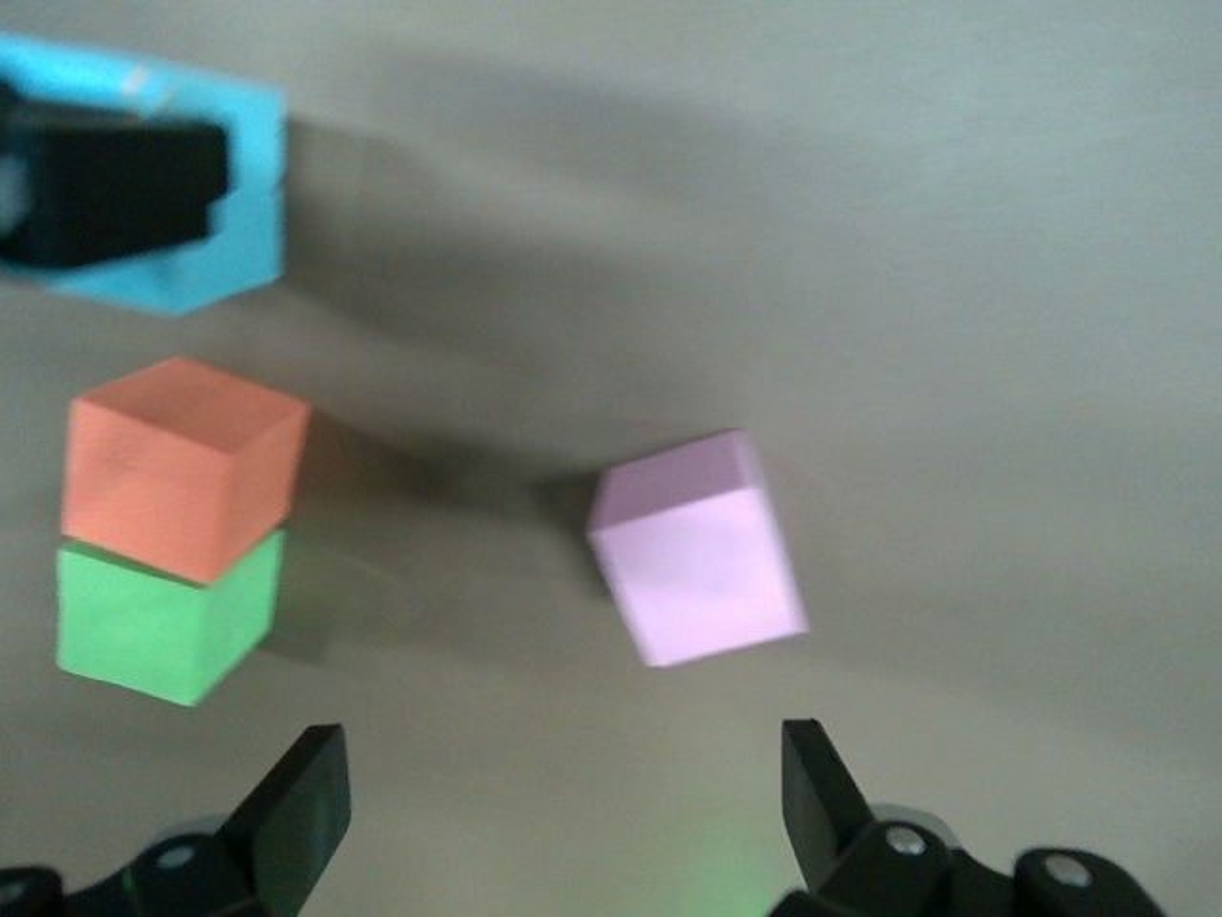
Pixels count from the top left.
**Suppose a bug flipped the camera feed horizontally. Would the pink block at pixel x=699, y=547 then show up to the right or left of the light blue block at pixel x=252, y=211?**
left

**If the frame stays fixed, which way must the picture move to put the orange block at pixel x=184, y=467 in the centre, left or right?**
right

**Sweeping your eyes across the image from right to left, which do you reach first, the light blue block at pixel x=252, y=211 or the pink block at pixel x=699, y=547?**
the pink block

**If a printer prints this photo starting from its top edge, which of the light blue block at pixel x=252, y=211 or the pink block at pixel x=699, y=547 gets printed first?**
the light blue block

